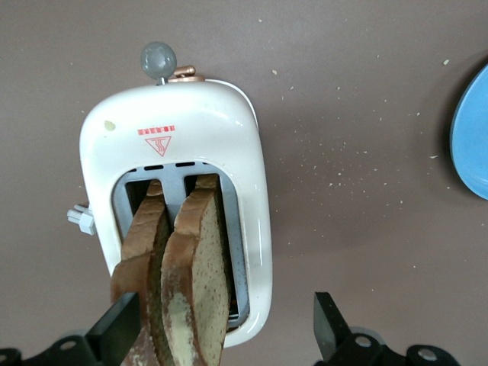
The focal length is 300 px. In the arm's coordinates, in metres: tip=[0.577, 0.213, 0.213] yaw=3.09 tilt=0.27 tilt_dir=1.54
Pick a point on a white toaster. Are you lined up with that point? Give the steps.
White toaster: at (191, 123)
Spot straight below the gripper: (231, 240)
Offset right in the image ~ -0.024 m
Offset up in the image ~ 0.088 m
Image right, in the arm's axes = (cos(yaw), sin(yaw)) = (cos(3.09), sin(3.09)) = (-0.999, 0.052)
Image up, in the arm's axes = (-sin(yaw), cos(yaw)) = (-0.052, -0.999)
Move = offset right * image right + offset up * image up = -0.024 * (-0.999, 0.052) + 0.088 * (-0.052, -0.999) = (0.019, -0.089) m
Target = tip + move = (0.577, 0.213) + (0.019, -0.089) = (0.596, 0.124) m
Length of the move = sqrt(0.019**2 + (-0.089)**2) = 0.091 m
Lined up (within 0.02 m)? 0.091 >= 0.02, so no
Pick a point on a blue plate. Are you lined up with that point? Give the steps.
Blue plate: at (473, 136)
Spot straight below the gripper: (231, 240)
Offset right in the image ~ 0.288 m
Offset up in the image ~ 0.042 m
Image right, in the arm's axes = (cos(yaw), sin(yaw)) = (cos(3.09), sin(3.09)) = (-0.999, 0.052)
Image up, in the arm's axes = (-sin(yaw), cos(yaw)) = (-0.052, -0.999)
Move = offset right * image right + offset up * image up = 0.288 * (-0.999, 0.052) + 0.042 * (-0.052, -0.999) = (-0.290, -0.027) m
Target = tip + move = (0.577, 0.213) + (-0.290, -0.027) = (0.287, 0.186) m
Length of the move = sqrt((-0.290)**2 + (-0.027)**2) = 0.291 m
Lined up (within 0.02 m)? 0.291 >= 0.02, so no
